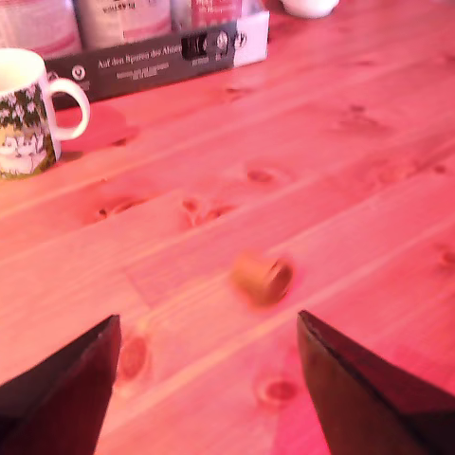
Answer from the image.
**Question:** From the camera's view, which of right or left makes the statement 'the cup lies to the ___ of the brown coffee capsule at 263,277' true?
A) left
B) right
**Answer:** A

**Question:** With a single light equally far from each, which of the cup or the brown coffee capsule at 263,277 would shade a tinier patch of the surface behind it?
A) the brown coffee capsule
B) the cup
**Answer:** A

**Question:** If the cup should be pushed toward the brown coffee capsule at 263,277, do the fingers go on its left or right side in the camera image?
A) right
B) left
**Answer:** B

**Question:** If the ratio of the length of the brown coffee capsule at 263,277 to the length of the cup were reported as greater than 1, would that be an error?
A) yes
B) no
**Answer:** A

